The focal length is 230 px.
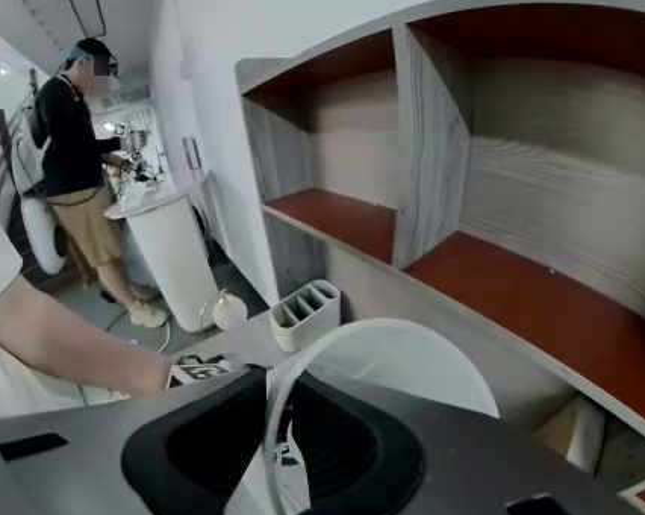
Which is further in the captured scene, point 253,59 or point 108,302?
point 108,302

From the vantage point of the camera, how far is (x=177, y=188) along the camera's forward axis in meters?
0.92

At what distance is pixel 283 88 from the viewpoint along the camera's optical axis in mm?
343

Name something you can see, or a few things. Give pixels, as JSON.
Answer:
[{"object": "red-backed shelves", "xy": [533, 246]}]

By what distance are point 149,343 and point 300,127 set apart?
140.5cm

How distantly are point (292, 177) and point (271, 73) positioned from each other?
0.745 ft

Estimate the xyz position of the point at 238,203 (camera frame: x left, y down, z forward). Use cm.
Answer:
(41.1, -26.8, 106.0)

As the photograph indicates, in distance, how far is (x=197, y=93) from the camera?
3.188 ft

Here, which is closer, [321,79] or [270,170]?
[321,79]

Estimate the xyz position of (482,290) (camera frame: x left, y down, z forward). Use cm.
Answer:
(-15.2, 3.0, 19.9)

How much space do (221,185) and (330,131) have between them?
3.314 ft

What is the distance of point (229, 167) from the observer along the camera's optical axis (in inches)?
38.43

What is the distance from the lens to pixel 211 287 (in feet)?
3.93

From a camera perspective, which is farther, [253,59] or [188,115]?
[188,115]

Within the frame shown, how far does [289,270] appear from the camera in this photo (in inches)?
22.52

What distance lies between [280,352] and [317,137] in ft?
1.68

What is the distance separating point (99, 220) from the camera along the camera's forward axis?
2.952 feet

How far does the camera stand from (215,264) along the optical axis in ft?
5.67
